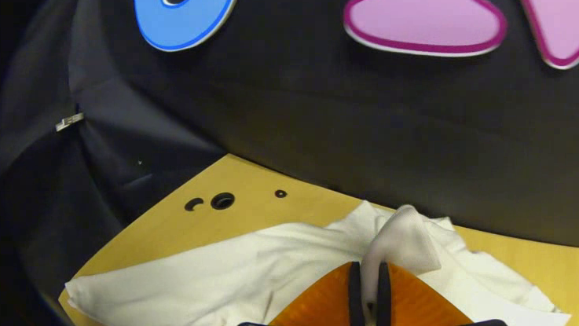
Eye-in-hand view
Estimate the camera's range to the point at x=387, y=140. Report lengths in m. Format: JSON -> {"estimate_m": 0.265}
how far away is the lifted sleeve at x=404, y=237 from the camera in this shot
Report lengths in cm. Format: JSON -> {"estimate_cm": 15.3}
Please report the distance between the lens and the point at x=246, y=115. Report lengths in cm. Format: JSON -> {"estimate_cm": 38.6}
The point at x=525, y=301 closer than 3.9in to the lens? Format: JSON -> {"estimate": false}
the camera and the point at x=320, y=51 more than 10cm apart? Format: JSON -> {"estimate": true}
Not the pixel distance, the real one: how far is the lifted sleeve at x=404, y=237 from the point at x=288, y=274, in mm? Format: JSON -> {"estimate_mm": 239}
